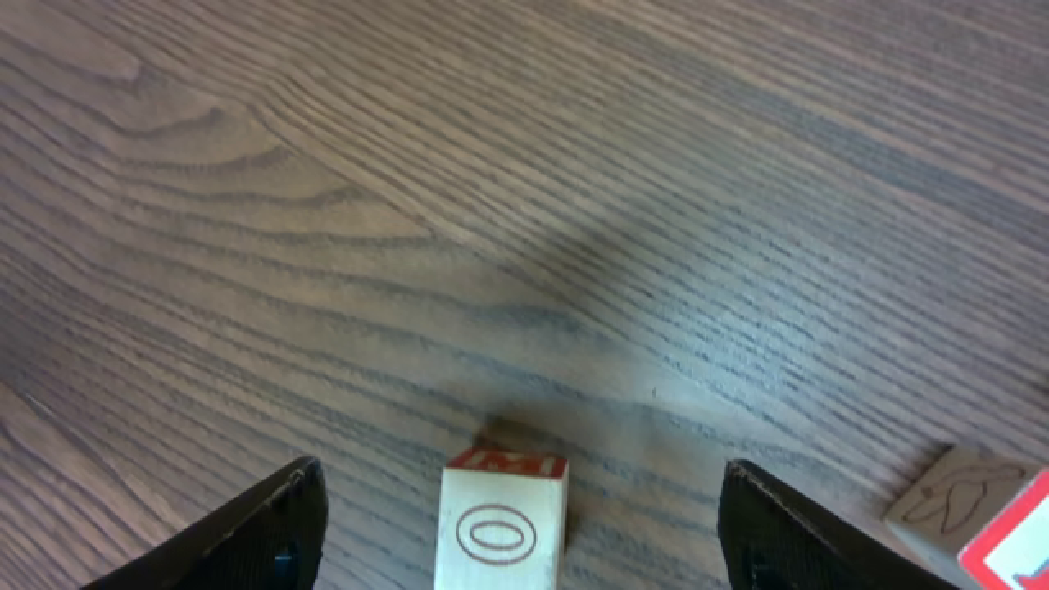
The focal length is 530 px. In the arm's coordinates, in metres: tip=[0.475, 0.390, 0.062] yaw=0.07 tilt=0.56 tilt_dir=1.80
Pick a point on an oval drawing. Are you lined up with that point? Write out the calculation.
Oval drawing: pixel (494, 530)
Spot straight below the gripper: (542, 437)
Offset right in the picture ≈ -0.009 m
Offset up in the picture ≈ -0.017 m
Picture right, in the arm's axes = (cos(yaw), sin(yaw)) = (cos(0.07), sin(0.07)) = (0.998, 0.070)
Picture up, in the arm's axes = (-sin(yaw), cos(yaw)) = (-0.070, 0.998)
Move = offset right × picture right + offset up × picture up = -0.009 × (0.998, 0.070) + (-0.017) × (-0.070, 0.998) = (-0.008, -0.018) m
Target = tip + move = (0.475, 0.390) + (-0.008, -0.018) = (0.467, 0.372) m
Distance to move = √((-0.008)² + (-0.018)²) = 0.01970 m
Lined up (within 0.02 m)? 0.01970 < 0.02, so yes
